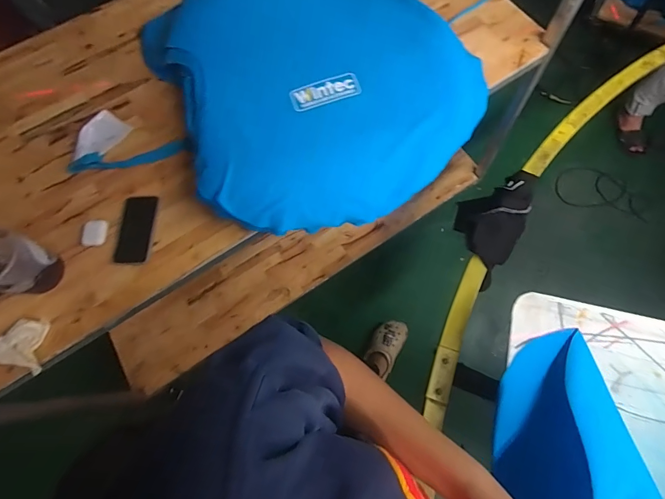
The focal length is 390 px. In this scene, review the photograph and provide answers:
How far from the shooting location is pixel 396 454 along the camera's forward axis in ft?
1.225

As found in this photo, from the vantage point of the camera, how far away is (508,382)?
648 mm

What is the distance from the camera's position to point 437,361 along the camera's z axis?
2.611 feet

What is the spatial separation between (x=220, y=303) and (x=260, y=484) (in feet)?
4.382

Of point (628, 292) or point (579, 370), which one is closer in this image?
point (579, 370)

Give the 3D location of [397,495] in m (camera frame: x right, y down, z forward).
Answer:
(0.052, 0.188, 0.316)

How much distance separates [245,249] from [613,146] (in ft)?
5.296

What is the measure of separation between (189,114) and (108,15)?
0.538 m

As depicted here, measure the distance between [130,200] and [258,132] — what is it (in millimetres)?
334

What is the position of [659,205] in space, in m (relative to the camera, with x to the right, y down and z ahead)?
(1.406, -0.191, 1.559)

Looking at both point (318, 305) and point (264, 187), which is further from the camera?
point (318, 305)

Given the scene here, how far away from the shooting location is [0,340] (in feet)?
2.517

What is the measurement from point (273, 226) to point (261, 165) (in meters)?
0.114

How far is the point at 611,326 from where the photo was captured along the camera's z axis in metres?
0.650

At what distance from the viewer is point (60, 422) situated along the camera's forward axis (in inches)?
42.36

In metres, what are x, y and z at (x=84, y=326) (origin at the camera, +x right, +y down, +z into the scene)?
(-0.472, 0.141, 0.787)

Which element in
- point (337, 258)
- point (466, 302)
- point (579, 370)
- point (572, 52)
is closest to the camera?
point (579, 370)

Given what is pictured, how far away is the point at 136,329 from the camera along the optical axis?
1.481 m

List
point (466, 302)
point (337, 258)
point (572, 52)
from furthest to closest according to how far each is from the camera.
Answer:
point (572, 52) → point (337, 258) → point (466, 302)

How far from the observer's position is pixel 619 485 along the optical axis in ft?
1.652

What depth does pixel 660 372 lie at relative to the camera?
625mm

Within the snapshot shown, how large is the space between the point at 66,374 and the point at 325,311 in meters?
0.866
